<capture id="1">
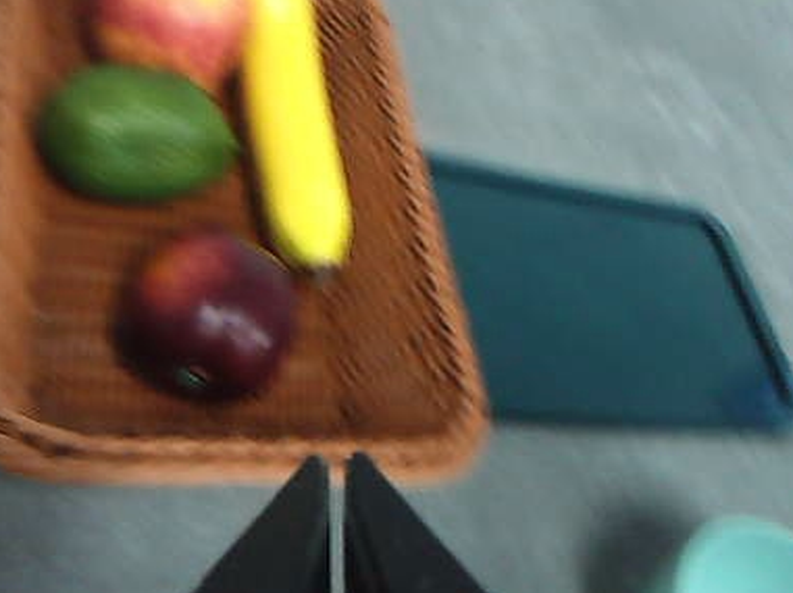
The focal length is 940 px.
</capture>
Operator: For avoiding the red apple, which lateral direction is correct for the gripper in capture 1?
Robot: right
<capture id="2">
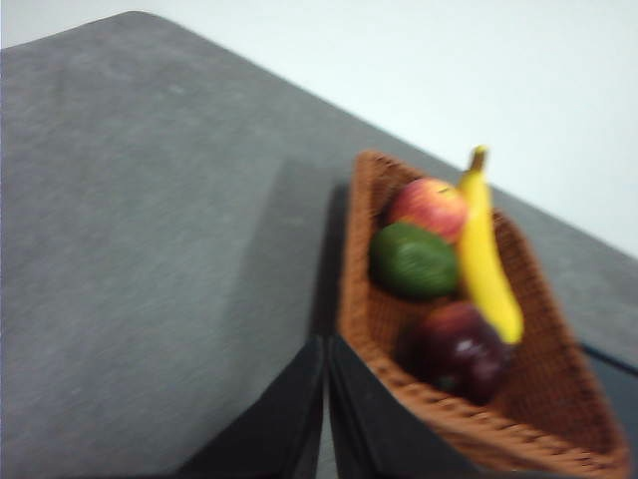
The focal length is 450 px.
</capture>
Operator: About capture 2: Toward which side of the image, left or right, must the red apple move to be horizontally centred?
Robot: left
